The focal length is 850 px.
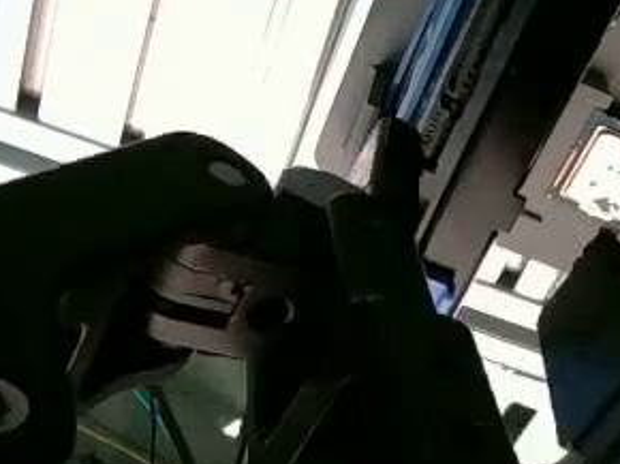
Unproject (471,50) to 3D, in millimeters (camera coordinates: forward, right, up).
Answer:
(149, 29, 32)

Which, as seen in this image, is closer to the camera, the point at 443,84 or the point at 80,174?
the point at 80,174

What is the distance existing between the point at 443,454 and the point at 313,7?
251mm

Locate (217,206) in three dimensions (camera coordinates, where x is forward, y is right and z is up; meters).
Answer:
(0.105, -0.011, 0.003)

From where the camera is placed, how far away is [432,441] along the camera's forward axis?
0.256ft

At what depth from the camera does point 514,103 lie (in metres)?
0.152

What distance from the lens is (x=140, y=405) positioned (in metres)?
1.466

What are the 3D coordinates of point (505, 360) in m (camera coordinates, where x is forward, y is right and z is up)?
(0.363, 0.086, -0.056)

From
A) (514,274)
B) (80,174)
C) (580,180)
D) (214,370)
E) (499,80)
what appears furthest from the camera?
(214,370)

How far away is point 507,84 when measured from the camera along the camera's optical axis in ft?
0.495

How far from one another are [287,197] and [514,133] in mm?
55

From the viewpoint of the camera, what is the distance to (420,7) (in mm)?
297

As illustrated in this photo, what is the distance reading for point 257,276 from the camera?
107 millimetres

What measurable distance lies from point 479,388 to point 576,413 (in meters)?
0.049

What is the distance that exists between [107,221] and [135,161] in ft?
0.042

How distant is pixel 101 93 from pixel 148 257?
0.251m

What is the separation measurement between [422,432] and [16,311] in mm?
39

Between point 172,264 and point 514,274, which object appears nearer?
point 172,264

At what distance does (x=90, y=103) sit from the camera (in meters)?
0.337

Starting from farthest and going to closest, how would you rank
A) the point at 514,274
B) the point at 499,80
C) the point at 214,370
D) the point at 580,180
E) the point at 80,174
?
the point at 214,370
the point at 514,274
the point at 580,180
the point at 499,80
the point at 80,174

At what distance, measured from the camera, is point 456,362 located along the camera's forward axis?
0.297ft

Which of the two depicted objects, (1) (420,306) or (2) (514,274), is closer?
(1) (420,306)

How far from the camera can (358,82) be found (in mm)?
313
